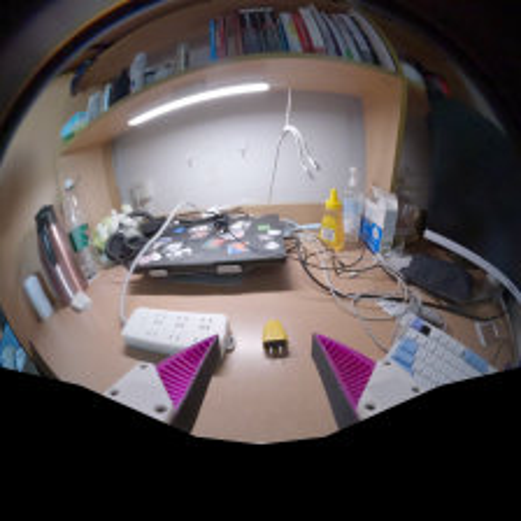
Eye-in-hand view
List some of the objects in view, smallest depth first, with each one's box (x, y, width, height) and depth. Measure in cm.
1. yellow plug adapter: [263, 321, 25, 35]; 25.4 cm
2. white power strip: [121, 307, 112, 51]; 26.5 cm
3. black laptop with stickers: [135, 214, 151, 63]; 42.5 cm
4. blue and white box: [361, 186, 37, 68]; 43.6 cm
5. yellow bottle: [321, 188, 23, 63]; 46.3 cm
6. clear plastic bottle: [344, 167, 19, 75]; 47.8 cm

